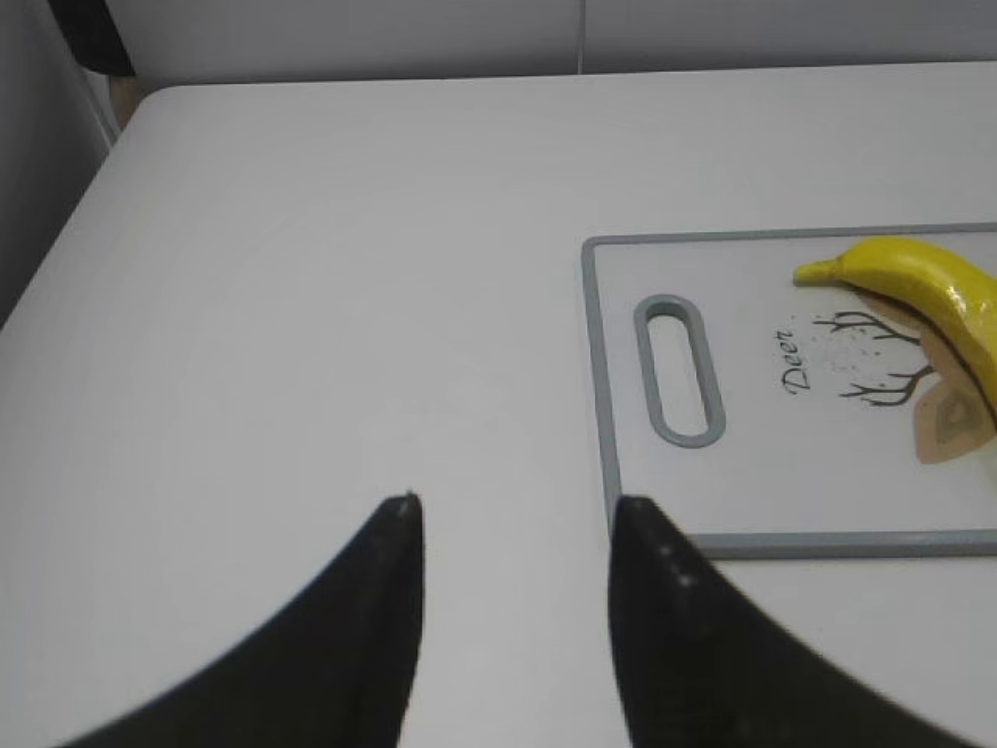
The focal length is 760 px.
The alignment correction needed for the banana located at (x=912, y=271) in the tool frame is 22.9 centimetres to the right and 3.9 centimetres down.
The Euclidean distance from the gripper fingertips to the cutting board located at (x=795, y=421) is 32.7 centimetres.
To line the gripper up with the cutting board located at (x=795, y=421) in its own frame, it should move 15.2 centimetres to the right and 10.6 centimetres down.
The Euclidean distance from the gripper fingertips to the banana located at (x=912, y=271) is 40.1 centimetres.
